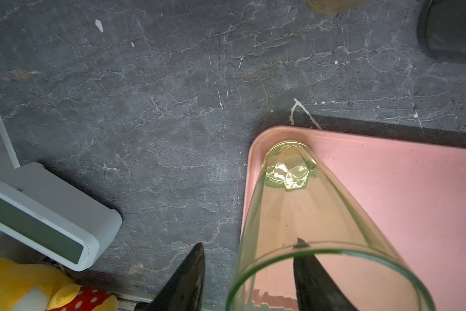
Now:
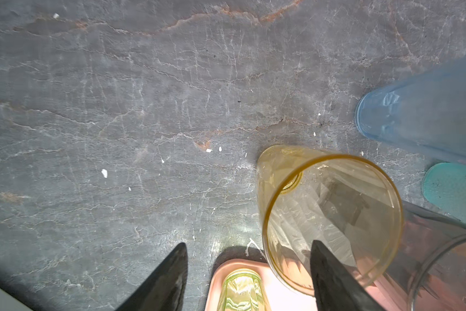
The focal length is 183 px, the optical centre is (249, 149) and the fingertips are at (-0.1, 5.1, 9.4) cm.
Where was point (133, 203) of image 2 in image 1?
[141, 65]
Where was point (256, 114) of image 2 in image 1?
out of view
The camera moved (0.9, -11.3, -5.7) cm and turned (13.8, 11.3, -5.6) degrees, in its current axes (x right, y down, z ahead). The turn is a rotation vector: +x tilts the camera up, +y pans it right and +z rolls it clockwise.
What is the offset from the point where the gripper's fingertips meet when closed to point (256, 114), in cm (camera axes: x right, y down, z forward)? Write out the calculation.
Same point in image 1: out of view, so can't triangulate
Depth by eye ≈ 23.1 cm
Right of the camera ≈ 0.9 cm
Down from the camera ≈ -4.1 cm
From the fingertips = (right, down, depth) - fingertips = (0.9, -4.1, 23.1) - (-0.1, 5.1, 9.4) = (1.0, -9.2, 13.7) cm
Between the fingers? no
